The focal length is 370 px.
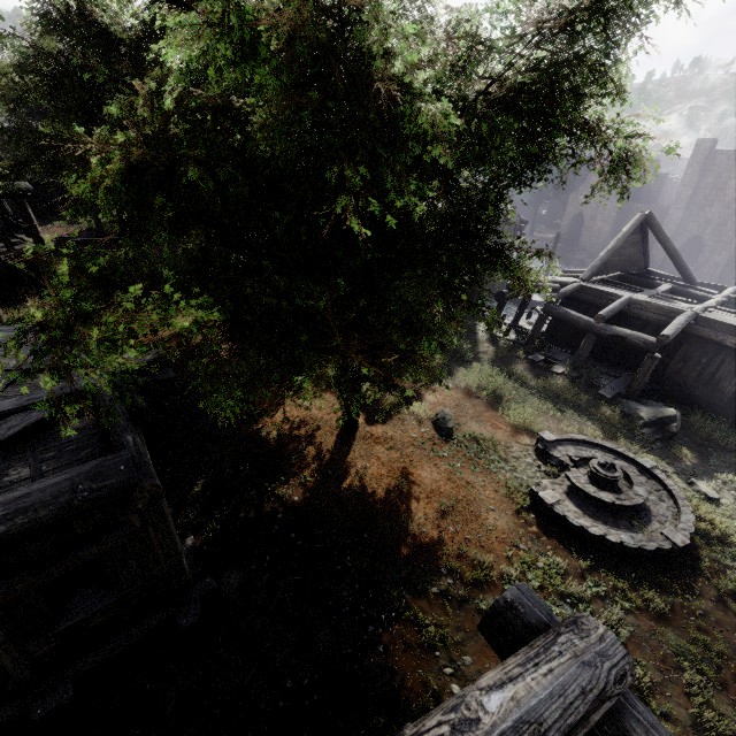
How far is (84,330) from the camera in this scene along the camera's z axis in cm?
376

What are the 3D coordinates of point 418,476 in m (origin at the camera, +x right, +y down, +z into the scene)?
(1.37, 2.99, 10.11)

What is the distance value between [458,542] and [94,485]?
7159 mm

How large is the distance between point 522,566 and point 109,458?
8.14 meters

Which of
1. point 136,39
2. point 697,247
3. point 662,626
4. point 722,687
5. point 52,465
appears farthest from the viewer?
point 697,247

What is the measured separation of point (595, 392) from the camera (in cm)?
1490

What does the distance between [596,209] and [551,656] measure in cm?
5188

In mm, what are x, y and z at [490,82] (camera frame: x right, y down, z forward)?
(1534, -3579, 4609)

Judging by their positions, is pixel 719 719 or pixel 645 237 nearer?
pixel 719 719

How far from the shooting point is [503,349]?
1742 centimetres

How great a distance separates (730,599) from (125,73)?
19582 mm

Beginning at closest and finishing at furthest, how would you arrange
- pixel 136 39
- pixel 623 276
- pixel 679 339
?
pixel 136 39 → pixel 679 339 → pixel 623 276

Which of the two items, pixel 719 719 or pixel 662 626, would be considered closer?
pixel 719 719

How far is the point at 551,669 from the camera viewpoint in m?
1.84

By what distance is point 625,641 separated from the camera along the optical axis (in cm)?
699

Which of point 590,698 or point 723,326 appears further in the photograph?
point 723,326

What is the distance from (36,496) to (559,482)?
36.0 ft

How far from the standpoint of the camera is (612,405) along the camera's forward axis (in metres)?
14.4

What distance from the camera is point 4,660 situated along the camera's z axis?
4.62 m

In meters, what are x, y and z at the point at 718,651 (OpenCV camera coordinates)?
(6.66, 5.40, 7.00)

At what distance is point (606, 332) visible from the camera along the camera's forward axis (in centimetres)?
1477

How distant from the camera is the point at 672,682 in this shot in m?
6.45

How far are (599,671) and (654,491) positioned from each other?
10.6 metres
